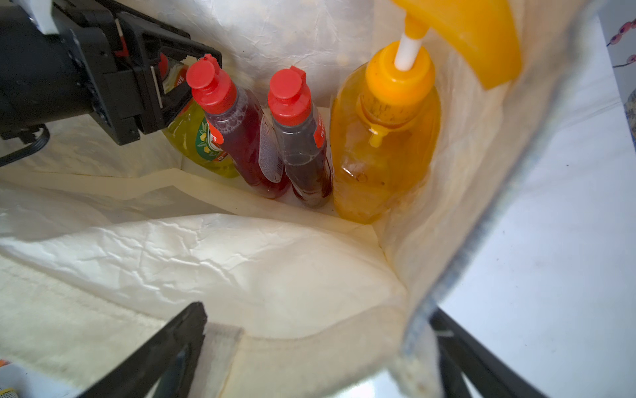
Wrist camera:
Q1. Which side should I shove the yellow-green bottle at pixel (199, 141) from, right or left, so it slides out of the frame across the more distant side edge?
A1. Left.

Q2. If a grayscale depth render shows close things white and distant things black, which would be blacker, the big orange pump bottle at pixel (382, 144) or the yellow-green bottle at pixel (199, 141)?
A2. The yellow-green bottle.

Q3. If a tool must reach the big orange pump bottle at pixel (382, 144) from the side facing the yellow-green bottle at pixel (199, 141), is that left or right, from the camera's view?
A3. Left.

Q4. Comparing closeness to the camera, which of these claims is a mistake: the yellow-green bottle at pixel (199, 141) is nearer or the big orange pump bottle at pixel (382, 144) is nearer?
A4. The yellow-green bottle is nearer.

